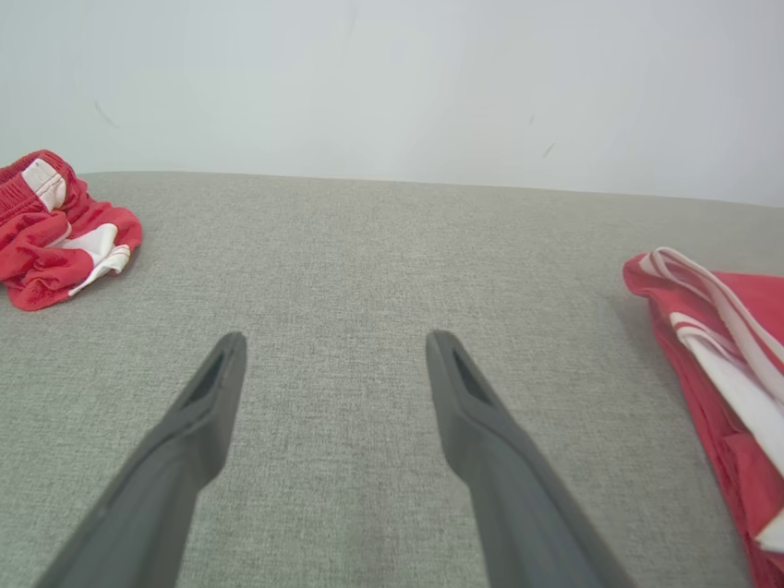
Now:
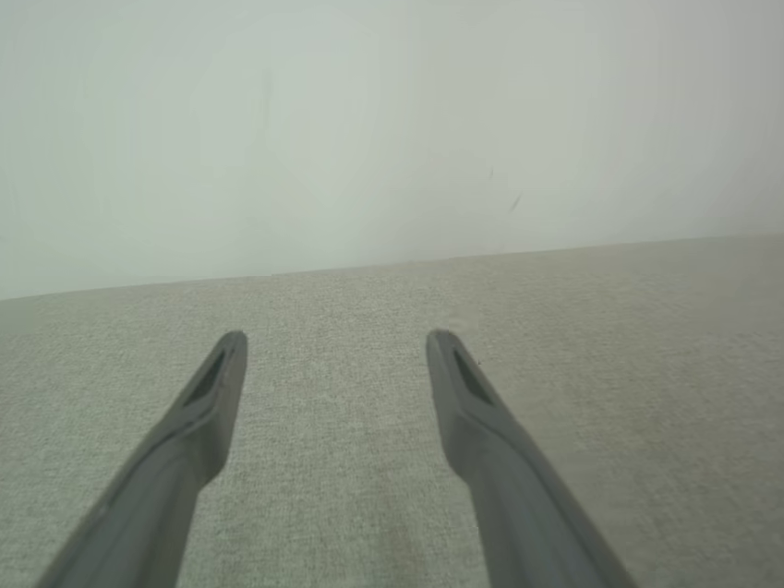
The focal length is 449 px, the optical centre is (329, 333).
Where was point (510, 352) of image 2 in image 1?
[508, 234]
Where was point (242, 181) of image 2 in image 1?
[319, 102]
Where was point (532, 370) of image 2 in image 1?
[520, 244]
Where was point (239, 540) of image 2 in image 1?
[322, 292]
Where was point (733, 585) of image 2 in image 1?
[606, 347]
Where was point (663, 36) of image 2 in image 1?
[700, 20]
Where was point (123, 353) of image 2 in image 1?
[235, 204]
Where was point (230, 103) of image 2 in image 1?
[320, 33]
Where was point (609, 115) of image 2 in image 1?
[641, 85]
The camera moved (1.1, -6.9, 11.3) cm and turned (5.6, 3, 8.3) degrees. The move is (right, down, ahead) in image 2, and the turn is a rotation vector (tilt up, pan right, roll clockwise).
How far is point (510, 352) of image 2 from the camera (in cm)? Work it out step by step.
Match in image 1: (508, 234)
Lens distortion: small
Corrected for the turn = (508, 234) rotated by (-5.6, -3, -8.3) degrees = (466, 258)
Disparity in y = 258 - 352 = -94 px
Pixels from centre = 258 - 333 = -75 px
Depth = (focal length * move down - pixels from centre * move ahead) / disparity = (449 * (-6.9) - (-75) * 11.3) / (-94) = (-3098.1 - (-847.5)) / (-94) = -2250.6 / (-94) = 23.9 cm
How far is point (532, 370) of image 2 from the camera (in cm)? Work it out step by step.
Match in image 1: (520, 244)
Lens distortion: small
Corrected for the turn = (520, 244) rotated by (-5.6, -3, -8.3) degrees = (479, 266)
Disparity in y = 266 - 370 = -104 px
Pixels from centre = 266 - 333 = -67 px
Depth = (focal length * move down - pixels from centre * move ahead) / disparity = (449 * (-6.9) - (-67) * 11.3) / (-104) = (-3098.1 - (-757.1)) / (-104) = -2341 / (-104) = 22.5 cm
